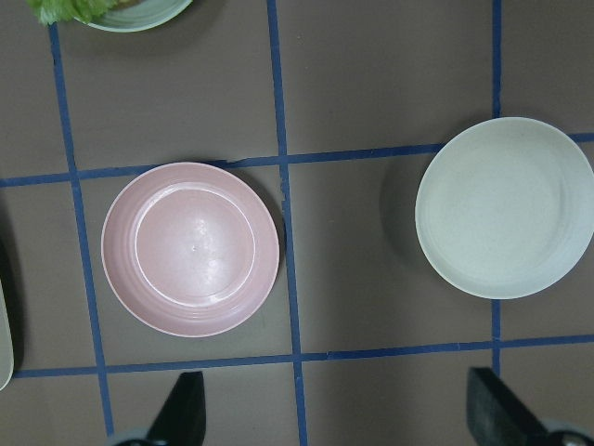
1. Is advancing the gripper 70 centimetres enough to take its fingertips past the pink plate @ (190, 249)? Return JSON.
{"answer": true}
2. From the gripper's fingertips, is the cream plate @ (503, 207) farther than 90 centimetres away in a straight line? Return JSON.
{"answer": false}
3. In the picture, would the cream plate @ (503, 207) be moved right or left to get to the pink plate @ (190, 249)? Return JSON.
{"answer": "left"}
